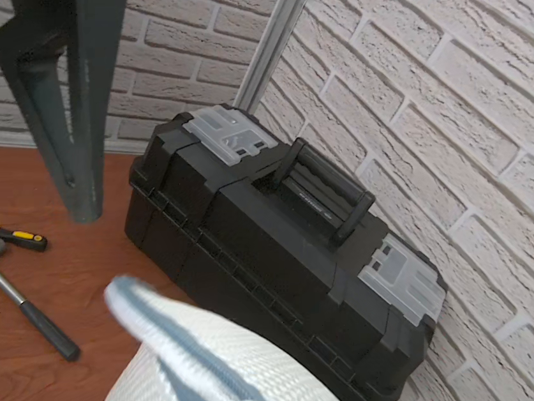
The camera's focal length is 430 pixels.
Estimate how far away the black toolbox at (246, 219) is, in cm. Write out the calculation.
Real size ≈ 39.1 cm
Opposite edges: (146, 148), (426, 346)
Size in pixels = sqrt((426 - 146)^2 + (346 - 148)^2) = 343 px
Distance = focal length * real size / size in pixels = 430 * 39.1 / 343 = 49.0 cm
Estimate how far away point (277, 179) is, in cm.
55.8
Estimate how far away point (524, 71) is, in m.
0.53
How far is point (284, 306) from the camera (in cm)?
50.2
